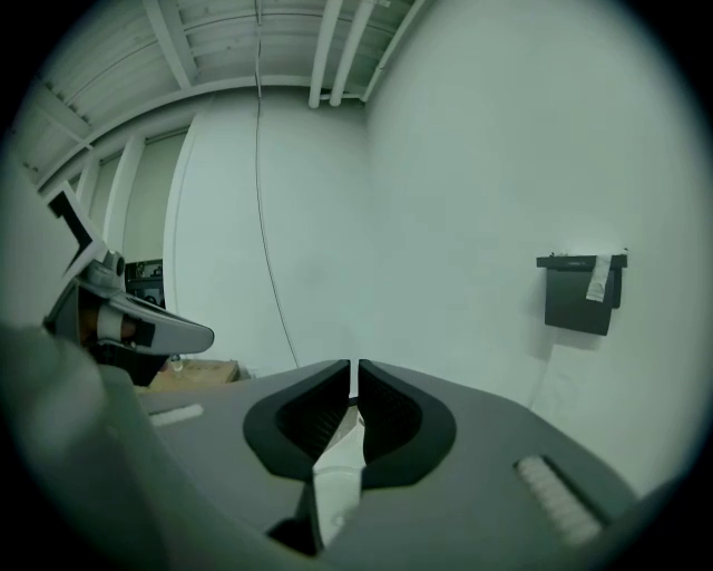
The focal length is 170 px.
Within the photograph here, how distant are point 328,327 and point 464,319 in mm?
853

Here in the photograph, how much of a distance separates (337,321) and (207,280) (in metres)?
0.922

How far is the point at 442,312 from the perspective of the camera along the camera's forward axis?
61.5 cm

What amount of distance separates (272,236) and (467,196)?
1059 mm

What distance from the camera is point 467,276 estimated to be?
500mm

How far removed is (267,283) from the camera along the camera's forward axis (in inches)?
39.79

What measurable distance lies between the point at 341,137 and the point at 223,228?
109.9 cm

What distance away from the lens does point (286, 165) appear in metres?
0.992

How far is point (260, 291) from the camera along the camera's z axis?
99.8 centimetres

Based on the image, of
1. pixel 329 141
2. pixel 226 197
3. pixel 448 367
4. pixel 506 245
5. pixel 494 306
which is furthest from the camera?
pixel 329 141

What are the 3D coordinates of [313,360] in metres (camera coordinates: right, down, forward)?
(-0.309, 0.548, 1.112)

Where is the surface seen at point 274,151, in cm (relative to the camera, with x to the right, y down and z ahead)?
(-59.5, -95.0, 95.8)

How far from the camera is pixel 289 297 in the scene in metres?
1.051

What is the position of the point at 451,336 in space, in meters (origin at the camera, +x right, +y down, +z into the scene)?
(0.354, 0.199, 0.571)

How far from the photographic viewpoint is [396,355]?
0.971 metres

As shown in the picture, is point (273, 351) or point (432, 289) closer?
point (432, 289)

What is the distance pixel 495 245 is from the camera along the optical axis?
1.298ft

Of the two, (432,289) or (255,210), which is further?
(255,210)

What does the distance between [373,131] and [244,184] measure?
1.010 metres

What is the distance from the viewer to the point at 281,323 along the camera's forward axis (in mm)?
1043

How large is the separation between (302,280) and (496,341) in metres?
1.036

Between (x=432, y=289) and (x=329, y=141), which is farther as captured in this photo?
(x=329, y=141)

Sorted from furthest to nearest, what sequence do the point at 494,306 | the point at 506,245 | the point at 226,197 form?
the point at 226,197 > the point at 494,306 > the point at 506,245
